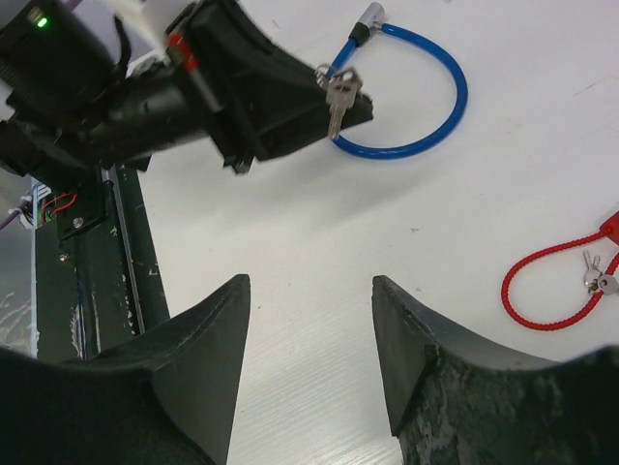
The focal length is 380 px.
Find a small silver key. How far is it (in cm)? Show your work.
Location: (344, 84)
Edges: (326, 97), (350, 107)
Size in the image = √((350 − 326)² + (107 − 97)²) = 26 px
Physical size ≈ 1.7 cm
Distance from the camera = focal length × physical size ÷ size in the image = 380 × 1.7 ÷ 26 = 24.8 cm
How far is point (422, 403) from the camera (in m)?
0.08
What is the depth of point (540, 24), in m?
0.45
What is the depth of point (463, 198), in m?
0.37
